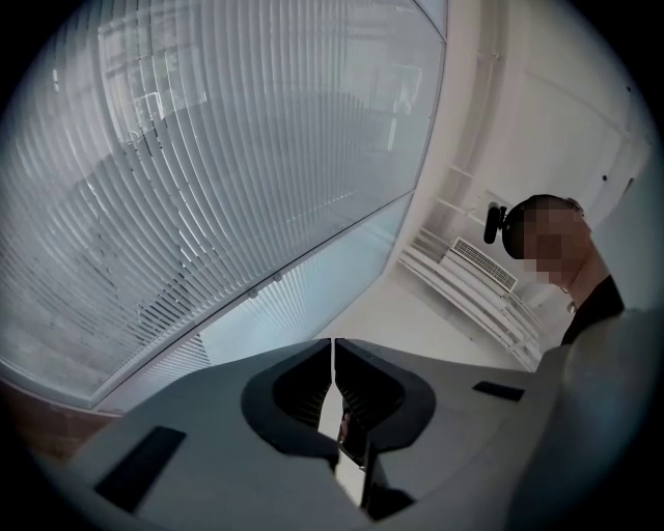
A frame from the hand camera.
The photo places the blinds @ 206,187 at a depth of 8.3 in.
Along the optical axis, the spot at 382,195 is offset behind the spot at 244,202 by 13.5 in.
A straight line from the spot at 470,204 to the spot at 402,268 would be 42.3 in long.
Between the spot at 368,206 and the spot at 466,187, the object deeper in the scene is the spot at 466,187.
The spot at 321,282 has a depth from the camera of 27.2 in.
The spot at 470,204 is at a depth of 52.0 in.
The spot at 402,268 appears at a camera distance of 70.9 in.
